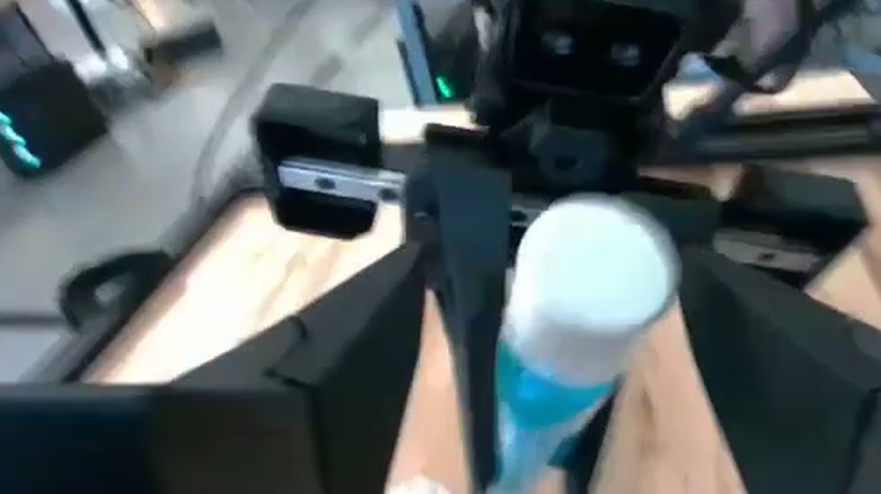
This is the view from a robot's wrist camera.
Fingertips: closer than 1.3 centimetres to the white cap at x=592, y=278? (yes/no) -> no
